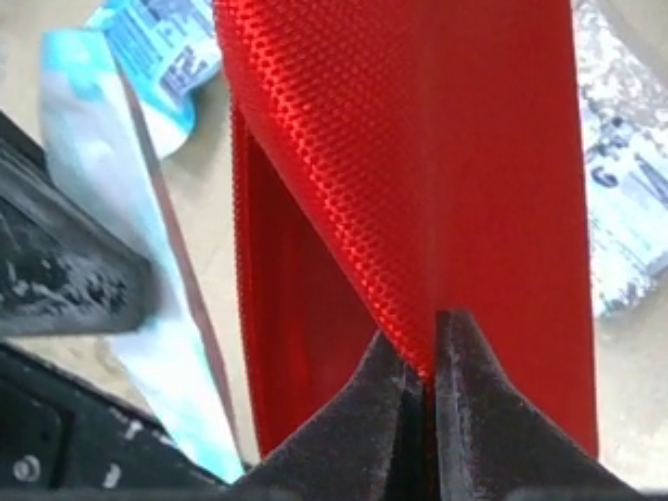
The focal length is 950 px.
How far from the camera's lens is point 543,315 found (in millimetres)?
161

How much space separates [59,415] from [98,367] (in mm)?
32

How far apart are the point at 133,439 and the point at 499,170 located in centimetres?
38.5

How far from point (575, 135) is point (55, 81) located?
0.292ft

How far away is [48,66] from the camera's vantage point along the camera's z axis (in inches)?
6.31

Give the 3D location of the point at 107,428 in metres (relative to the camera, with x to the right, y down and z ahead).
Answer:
(-0.114, 0.091, 0.500)

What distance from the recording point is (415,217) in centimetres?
11.5

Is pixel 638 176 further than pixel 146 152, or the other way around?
pixel 638 176

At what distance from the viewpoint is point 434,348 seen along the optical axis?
0.120 m

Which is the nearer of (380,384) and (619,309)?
(380,384)

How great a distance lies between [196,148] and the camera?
18.49 inches

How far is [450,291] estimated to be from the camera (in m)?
0.131

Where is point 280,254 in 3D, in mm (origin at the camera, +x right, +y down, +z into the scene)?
(-8, 1, 153)

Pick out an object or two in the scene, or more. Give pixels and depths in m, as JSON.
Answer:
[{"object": "pouch", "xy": [415, 44], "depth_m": 0.114}]

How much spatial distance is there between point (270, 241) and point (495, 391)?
0.057 metres

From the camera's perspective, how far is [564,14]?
15.6 centimetres

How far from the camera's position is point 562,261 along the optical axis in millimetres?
167

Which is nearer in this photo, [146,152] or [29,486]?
[146,152]
